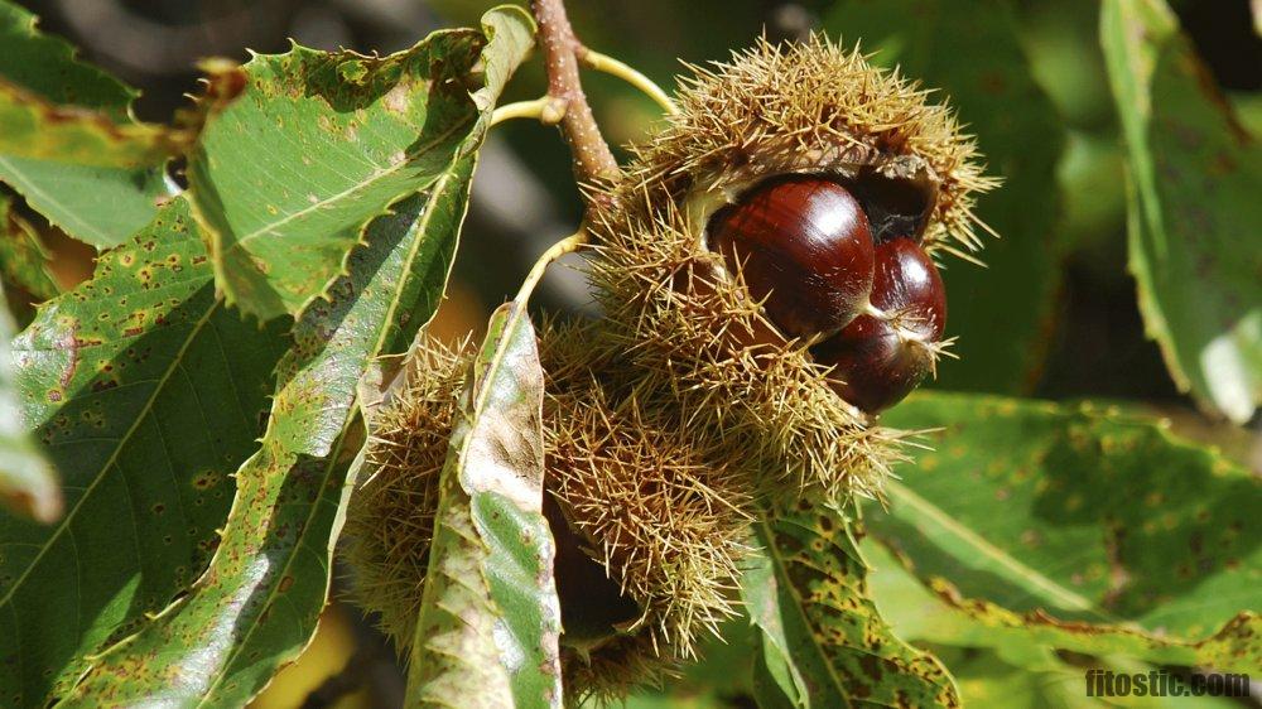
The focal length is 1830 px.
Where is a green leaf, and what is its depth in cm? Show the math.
Position in the image: (294, 471)
Edge pixels: (173, 703), (511, 57)
Apparent size = √((511 − 173)² + (703 − 57)²) = 729 px
True size ≈ 9.9 cm
Distance from the camera = focal length × true size / apparent size = 1830 × 9.9 / 729 = 24.9 cm
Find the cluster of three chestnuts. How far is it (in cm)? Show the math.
Position in the image: (838, 281)
Edge pixels: (750, 191), (926, 372)
Apparent size = √((926 − 750)² + (372 − 191)²) = 252 px
True size ≈ 3.6 cm
Distance from the camera = focal length × true size / apparent size = 1830 × 3.6 / 252 = 26.1 cm
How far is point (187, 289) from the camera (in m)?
0.260
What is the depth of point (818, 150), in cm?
26.3
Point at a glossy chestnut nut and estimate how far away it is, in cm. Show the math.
Position in the image: (890, 332)
Edge pixels: (857, 405), (924, 252)
Apparent size = √((924 − 857)² + (405 − 252)²) = 167 px
True size ≈ 2.4 cm
Distance from the camera = focal length × true size / apparent size = 1830 × 2.4 / 167 = 26.3 cm
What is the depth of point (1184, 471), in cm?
34.9
